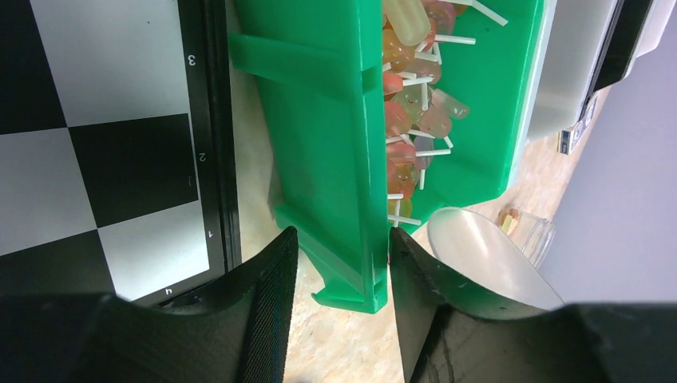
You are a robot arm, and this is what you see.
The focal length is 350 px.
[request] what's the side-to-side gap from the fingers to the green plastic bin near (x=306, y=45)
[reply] 0.4 inches to the left.
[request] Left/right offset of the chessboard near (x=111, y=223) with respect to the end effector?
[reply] Something like 3.2 inches to the left.
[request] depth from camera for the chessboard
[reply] It's roughly 4.7 inches from the lens.
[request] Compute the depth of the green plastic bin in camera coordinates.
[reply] About 4.1 inches from the camera.
